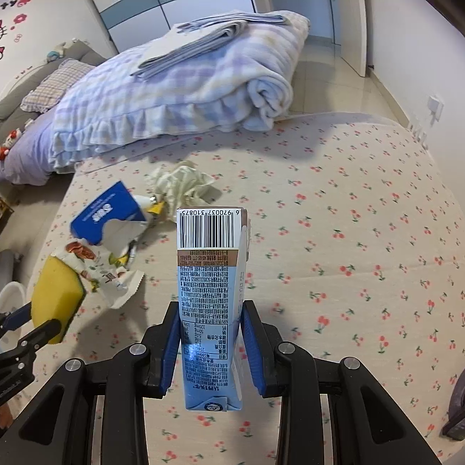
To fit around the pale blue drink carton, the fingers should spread 3 cm.
